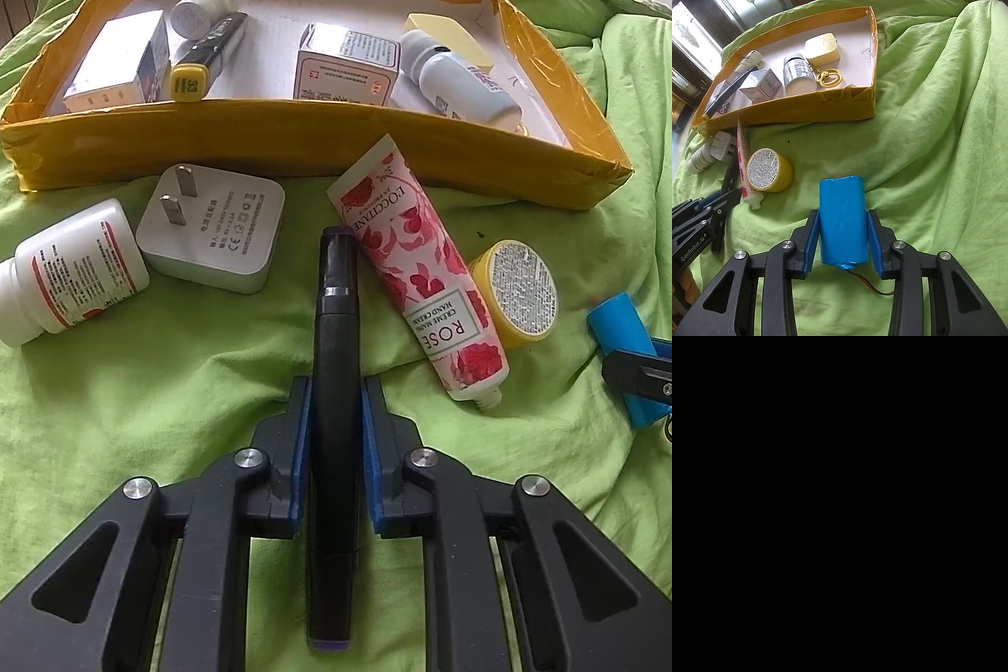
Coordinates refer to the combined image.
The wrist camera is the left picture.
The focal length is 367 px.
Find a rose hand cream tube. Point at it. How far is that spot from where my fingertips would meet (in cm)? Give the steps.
Where the fingertips would meet: at (333, 388), depth: about 13.1 cm
Rose hand cream tube: at (418, 272), depth: about 12.0 cm
Ahead = object depth - fingertip depth = 12.0 - 13.1 = -1.1 cm
Right of the fingertips: about 2.8 cm
Down from the fingertips: about -4.2 cm
Total distance = sqrt(ahead^2 + right^2 + down^2) = sqrt((-1.1)^2 + 2.8^2 + (-4.2)^2) = 5.2 cm
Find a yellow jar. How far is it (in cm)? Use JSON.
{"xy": [519, 293], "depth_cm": 12.0}
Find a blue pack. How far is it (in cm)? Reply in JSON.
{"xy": [617, 325], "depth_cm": 13.4}
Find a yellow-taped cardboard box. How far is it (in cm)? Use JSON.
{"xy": [293, 153], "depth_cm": 12.9}
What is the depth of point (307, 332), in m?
0.122
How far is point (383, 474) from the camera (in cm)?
7.4
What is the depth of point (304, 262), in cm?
13.3
